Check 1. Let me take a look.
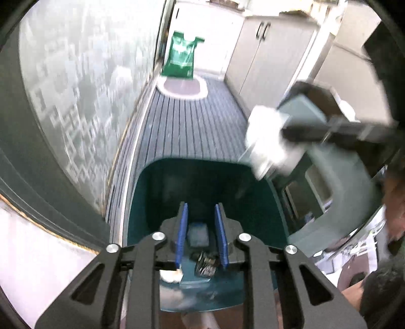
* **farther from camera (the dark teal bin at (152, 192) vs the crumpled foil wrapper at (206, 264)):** The crumpled foil wrapper
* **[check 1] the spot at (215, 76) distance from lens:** 129.0 cm
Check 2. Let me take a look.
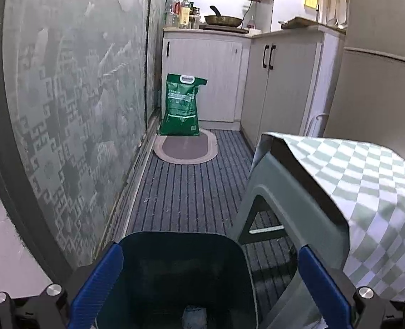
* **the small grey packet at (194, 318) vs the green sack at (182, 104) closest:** The small grey packet
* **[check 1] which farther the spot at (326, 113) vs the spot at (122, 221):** The spot at (122, 221)
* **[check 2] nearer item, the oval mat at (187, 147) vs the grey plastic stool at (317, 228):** The grey plastic stool
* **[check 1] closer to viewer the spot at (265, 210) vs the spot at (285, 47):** The spot at (265, 210)
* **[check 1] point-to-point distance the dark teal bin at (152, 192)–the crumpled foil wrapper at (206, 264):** 26.1 cm
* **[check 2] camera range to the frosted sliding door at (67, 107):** 32.8 cm
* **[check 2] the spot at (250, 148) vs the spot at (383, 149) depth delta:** 101.9 cm
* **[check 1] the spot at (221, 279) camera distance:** 35.8 cm
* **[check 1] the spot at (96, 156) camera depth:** 24.9 cm
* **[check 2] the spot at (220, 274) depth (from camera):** 40.6 cm
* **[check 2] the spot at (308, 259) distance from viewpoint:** 9.0 cm
